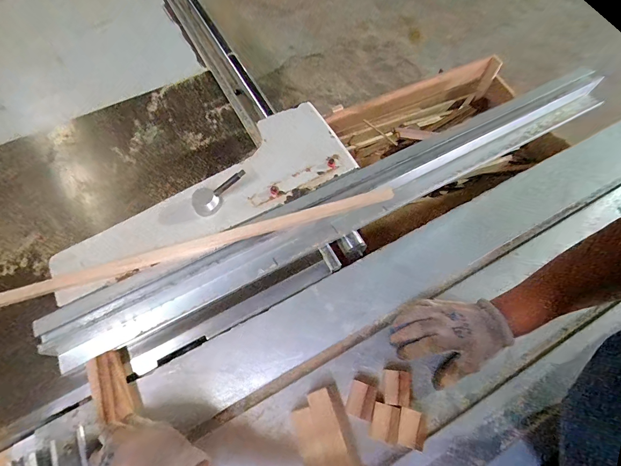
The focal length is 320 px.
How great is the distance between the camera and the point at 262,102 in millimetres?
797

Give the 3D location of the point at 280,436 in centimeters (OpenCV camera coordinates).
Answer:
(-4.3, 29.2, 45.3)

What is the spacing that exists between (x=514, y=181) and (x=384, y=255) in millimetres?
314

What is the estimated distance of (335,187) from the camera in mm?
587

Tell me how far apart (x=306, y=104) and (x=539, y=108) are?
19.25 inches

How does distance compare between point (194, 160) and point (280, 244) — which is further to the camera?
point (194, 160)

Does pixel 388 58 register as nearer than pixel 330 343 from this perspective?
No

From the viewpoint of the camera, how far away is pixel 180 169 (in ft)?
2.18

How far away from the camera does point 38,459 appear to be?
38.9 cm

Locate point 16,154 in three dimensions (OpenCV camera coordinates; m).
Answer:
(-0.640, -0.170, 0.688)

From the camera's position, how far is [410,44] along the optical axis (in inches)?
68.58

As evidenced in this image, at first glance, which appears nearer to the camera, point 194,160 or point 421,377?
point 421,377

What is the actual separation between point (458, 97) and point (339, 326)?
1369 mm

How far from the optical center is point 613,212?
0.60 metres

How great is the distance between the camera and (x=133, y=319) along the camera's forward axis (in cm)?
52.1

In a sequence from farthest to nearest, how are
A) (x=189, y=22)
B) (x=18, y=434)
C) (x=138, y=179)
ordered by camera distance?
(x=189, y=22)
(x=138, y=179)
(x=18, y=434)

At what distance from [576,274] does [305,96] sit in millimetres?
1729

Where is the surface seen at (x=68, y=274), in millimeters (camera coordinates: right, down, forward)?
(-394, 67, 516)

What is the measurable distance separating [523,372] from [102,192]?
823 mm

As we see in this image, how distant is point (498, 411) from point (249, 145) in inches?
25.55

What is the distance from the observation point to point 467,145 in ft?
2.04

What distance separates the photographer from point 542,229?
59.6cm

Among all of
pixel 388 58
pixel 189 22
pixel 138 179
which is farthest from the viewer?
pixel 388 58
